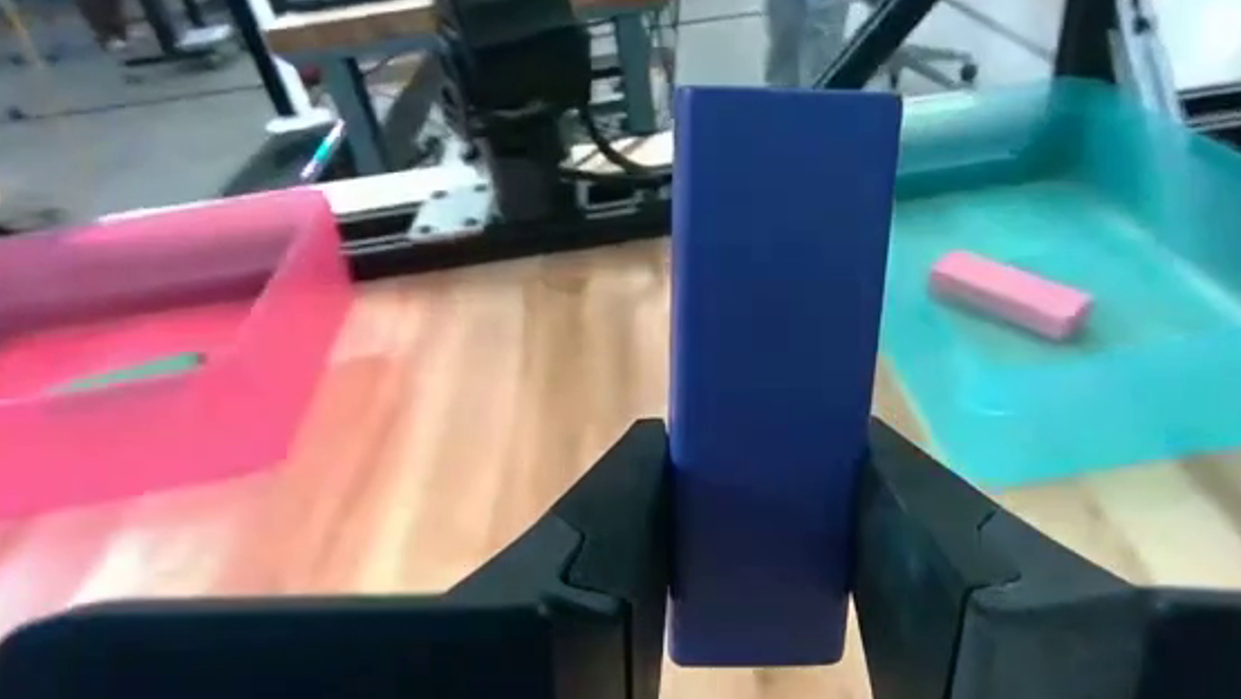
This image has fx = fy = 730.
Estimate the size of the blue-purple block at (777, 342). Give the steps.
Real size ~ 7.2 cm
Opposite edges: (763, 663), (789, 92)
Apparent size = sqrt((789 - 763)**2 + (663 - 92)**2) = 572 px
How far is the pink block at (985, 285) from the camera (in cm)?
36.3
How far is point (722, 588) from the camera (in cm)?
9.3
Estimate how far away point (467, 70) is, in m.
0.401
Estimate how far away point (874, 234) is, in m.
0.082
